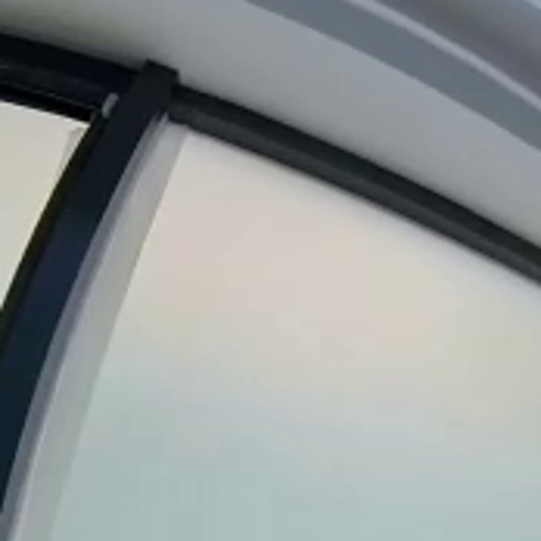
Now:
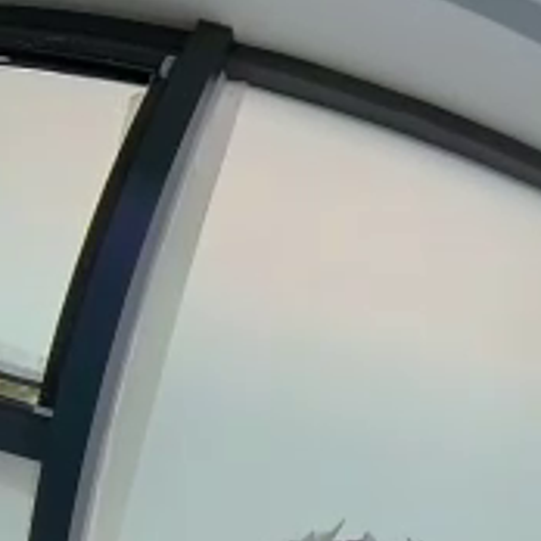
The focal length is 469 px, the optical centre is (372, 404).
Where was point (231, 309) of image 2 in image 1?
[159, 355]
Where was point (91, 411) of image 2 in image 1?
[12, 456]
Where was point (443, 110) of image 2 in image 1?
[379, 166]
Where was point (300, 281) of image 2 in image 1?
[229, 330]
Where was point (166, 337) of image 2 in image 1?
[91, 381]
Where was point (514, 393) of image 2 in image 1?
[438, 444]
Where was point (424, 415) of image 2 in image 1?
[349, 466]
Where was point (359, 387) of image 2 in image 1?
[285, 437]
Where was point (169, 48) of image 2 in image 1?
[113, 86]
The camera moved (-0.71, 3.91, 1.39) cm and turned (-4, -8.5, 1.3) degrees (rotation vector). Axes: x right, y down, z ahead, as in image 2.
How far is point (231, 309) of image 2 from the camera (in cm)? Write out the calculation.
Same point in image 1: (159, 355)
Lens distortion: too large to triangulate
Depth: about 90.7 cm
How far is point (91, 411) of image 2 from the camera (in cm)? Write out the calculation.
Same point in image 1: (12, 456)
Lens distortion: too large to triangulate
Depth: about 74.0 cm
